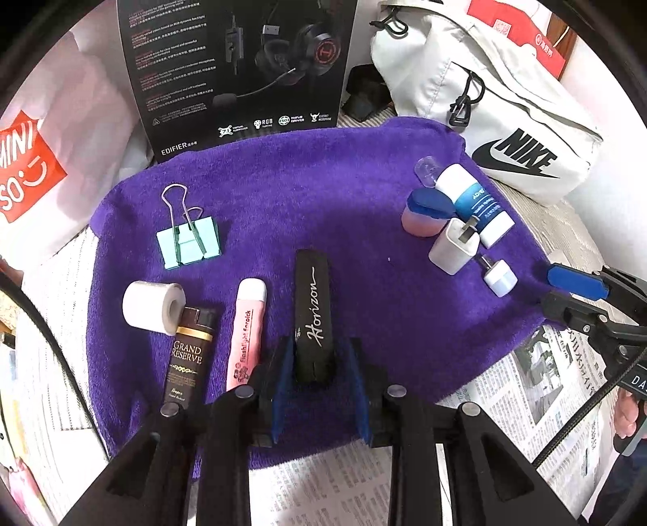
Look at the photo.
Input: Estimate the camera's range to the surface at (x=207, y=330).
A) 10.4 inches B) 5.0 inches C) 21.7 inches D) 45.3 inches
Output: B
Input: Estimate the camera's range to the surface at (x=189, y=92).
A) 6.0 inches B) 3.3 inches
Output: A
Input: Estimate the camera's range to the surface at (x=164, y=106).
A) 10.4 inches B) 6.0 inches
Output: B
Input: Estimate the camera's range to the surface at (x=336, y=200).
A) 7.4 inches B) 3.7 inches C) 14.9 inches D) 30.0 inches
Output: A
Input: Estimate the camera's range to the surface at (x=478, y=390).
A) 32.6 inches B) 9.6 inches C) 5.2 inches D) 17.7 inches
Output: C
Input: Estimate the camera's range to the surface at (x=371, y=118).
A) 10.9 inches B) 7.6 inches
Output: A
